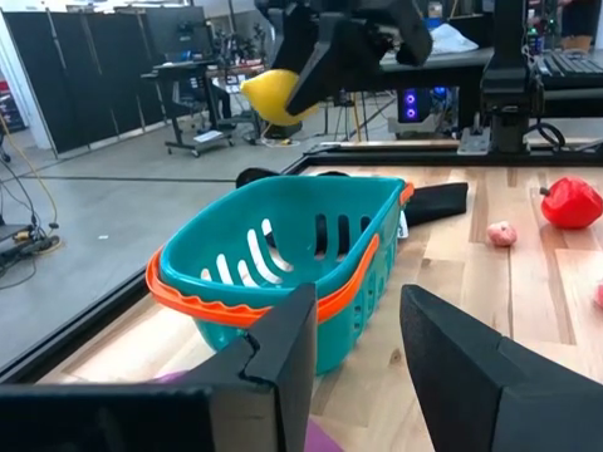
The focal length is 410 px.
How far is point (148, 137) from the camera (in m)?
5.450
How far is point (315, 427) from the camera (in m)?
0.247
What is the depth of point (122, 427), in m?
0.036
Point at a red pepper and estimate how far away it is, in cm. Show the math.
Position in the image: (572, 201)
Edge pixels: (572, 177), (572, 227)
Apparent size = 227 - 177 = 50 px
Actual size ≈ 5.7 cm
Depth = focal length · actual size / apparent size = 410 · 5.7 / 50 = 46.7 cm
